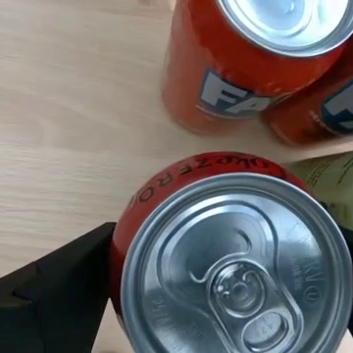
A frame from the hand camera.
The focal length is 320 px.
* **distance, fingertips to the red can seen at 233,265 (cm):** 3.3
